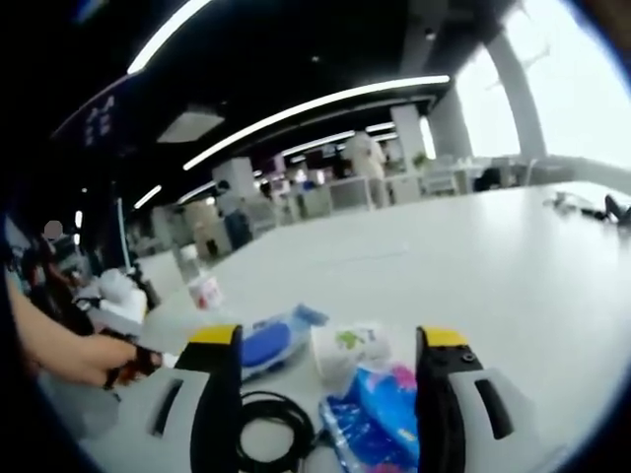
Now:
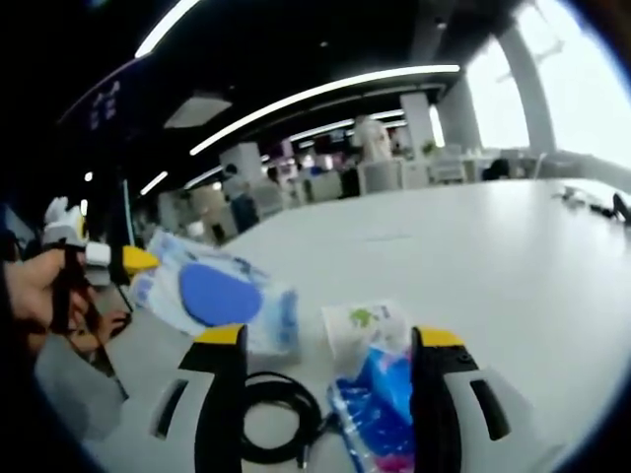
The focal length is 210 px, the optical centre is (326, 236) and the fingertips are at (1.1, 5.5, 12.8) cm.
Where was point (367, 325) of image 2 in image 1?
[352, 347]
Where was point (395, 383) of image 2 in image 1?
[382, 399]
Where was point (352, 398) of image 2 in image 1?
[342, 414]
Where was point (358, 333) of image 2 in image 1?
[344, 355]
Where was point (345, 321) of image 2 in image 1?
[332, 343]
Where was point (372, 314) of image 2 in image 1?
[358, 337]
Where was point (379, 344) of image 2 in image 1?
[365, 364]
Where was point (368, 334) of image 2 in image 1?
[354, 356]
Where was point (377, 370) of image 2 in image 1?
[364, 388]
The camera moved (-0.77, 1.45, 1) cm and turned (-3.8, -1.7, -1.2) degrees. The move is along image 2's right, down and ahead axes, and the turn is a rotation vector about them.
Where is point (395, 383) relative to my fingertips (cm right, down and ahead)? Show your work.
Match in image 1: (382, 399)
Lens distortion: too large to triangulate
Depth ≈ 13.9 cm
Right of the camera ≈ 5.9 cm
Down from the camera ≈ 12.5 cm
From the fingertips = (right, down, depth) - fingertips = (5.9, 12.5, 13.9) - (1.1, 5.5, 12.8) = (4.8, 7.0, 1.1) cm
Would the fingertips close on that exact spot? no
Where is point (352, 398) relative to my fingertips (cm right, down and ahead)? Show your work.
Match in image 1: (342, 414)
Lens distortion: too large to triangulate
Depth ≈ 15.2 cm
Right of the camera ≈ 2.5 cm
Down from the camera ≈ 15.2 cm
From the fingertips = (right, down, depth) - fingertips = (2.5, 15.2, 15.2) - (1.1, 5.5, 12.8) = (1.4, 9.7, 2.4) cm
Would the fingertips close on that exact spot? no
